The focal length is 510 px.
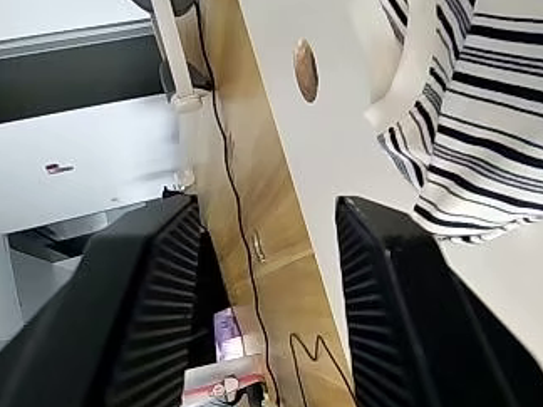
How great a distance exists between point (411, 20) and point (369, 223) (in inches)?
6.17

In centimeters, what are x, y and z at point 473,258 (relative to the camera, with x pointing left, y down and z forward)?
(-9.0, 2.4, 22.4)

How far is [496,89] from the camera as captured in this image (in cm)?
15.8

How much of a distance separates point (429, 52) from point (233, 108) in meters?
0.510

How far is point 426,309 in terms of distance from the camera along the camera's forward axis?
0.210 ft

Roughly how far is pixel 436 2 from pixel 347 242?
140 mm

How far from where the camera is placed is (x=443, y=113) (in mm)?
178

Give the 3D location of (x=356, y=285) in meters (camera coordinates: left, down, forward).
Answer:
(-0.014, 0.014, 0.085)

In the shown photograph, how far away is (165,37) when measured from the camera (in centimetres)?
71.5

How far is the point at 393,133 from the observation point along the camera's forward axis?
0.235m

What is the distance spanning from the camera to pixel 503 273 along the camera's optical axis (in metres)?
0.207

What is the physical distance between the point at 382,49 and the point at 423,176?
63mm

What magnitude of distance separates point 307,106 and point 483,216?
0.238m

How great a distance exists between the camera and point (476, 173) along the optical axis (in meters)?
0.168

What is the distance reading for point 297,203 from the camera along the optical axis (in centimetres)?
49.9

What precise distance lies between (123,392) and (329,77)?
299 mm

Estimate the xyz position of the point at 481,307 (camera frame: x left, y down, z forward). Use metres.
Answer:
(-0.027, 0.013, 0.065)

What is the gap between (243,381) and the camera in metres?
1.043
